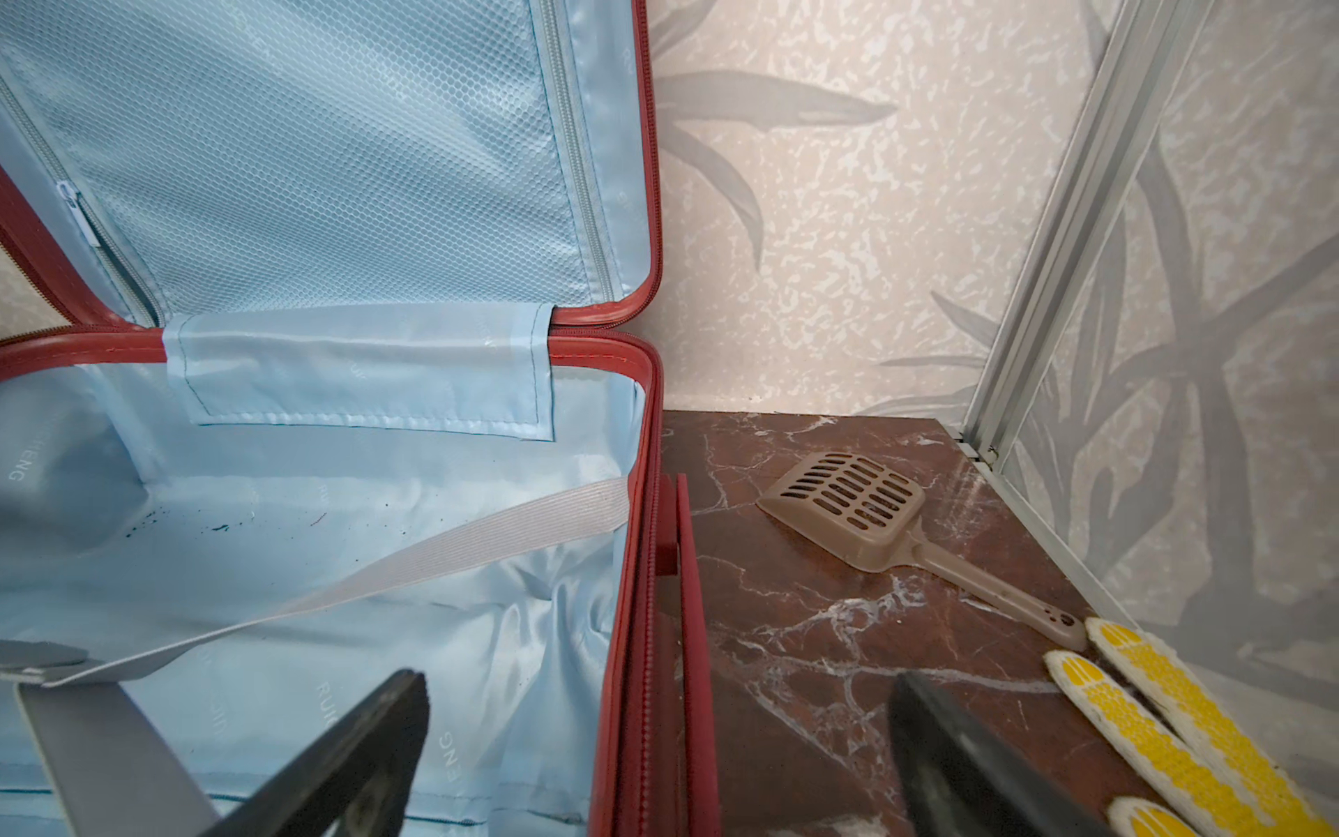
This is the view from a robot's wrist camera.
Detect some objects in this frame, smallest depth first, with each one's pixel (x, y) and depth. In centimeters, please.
1. yellow and white slipper: [1213, 807], 19.6 cm
2. brown litter scoop: [862, 511], 32.1 cm

